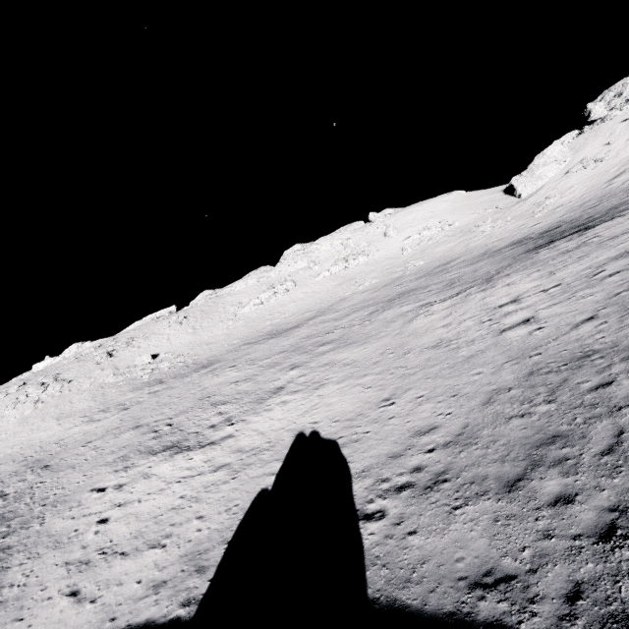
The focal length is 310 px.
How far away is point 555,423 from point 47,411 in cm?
5009

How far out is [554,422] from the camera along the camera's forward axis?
8.99 m

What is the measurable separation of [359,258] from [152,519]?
54077mm

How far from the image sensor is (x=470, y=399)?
1226cm

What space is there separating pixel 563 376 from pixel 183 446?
20.1m

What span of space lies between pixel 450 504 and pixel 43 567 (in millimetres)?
16868

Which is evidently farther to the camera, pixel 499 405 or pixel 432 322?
pixel 432 322

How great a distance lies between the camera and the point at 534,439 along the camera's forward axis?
8844 mm

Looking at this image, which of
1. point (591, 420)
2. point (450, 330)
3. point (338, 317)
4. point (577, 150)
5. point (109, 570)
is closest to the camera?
point (591, 420)

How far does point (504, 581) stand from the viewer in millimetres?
6086

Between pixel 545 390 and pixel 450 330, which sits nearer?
pixel 545 390

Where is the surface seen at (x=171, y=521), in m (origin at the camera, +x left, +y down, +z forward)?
(6.16, 8.92, 13.55)

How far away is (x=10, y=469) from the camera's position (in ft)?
87.5

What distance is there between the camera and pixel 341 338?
2764 centimetres

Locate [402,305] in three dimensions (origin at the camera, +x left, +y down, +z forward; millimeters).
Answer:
(-8128, -863, 29062)

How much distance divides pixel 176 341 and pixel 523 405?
50917 millimetres

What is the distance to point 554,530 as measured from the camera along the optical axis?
643 cm

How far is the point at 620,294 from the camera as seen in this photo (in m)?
12.8

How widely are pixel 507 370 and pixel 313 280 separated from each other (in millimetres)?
51495

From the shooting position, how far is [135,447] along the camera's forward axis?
21844 millimetres

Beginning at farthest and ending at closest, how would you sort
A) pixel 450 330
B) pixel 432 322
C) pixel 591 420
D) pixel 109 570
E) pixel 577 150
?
pixel 577 150
pixel 432 322
pixel 450 330
pixel 109 570
pixel 591 420

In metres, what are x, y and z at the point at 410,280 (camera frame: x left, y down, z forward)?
(-12.86, -4.55, 42.22)

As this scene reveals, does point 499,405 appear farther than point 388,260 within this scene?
No
